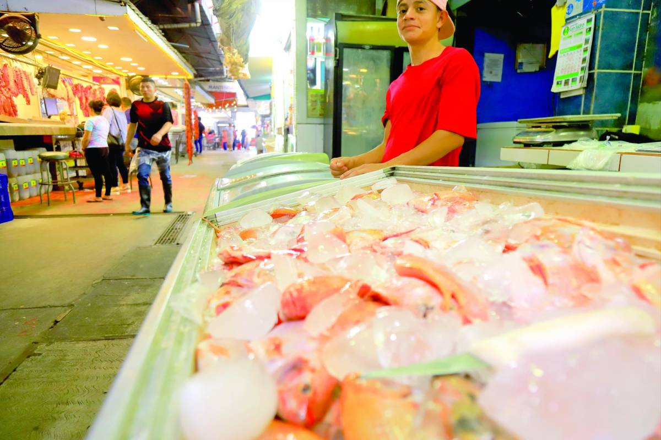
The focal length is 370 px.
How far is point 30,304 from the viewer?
2.77 metres

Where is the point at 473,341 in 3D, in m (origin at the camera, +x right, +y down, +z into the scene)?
(0.19, 0.16, 0.49)

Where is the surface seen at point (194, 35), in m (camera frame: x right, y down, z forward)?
(-4.60, -6.23, 12.57)

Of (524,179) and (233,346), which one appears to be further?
(524,179)

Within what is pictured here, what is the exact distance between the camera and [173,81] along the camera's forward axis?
1892 cm

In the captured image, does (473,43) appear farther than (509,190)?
Yes

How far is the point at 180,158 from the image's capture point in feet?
63.4

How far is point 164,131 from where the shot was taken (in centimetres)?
518

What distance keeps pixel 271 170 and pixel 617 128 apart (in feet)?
9.92

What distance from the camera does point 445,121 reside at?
6.39 ft

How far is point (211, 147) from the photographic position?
3344 cm

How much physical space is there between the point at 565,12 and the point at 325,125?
3574 mm

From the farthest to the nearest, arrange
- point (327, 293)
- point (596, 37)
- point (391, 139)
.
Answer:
point (596, 37) → point (391, 139) → point (327, 293)

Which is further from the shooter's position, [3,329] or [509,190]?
[3,329]

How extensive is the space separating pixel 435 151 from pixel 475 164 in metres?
4.78

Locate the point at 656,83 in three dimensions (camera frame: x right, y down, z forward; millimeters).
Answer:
(2809, -1180, 3215)

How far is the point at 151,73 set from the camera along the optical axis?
45.4 ft

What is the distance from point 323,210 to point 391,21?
16.4 feet

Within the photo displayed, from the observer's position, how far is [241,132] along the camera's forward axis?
109 feet

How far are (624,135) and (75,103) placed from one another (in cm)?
1528

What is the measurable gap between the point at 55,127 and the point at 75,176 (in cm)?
204

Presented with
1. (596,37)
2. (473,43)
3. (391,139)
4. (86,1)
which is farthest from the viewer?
(86,1)

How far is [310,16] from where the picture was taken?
19.7 ft
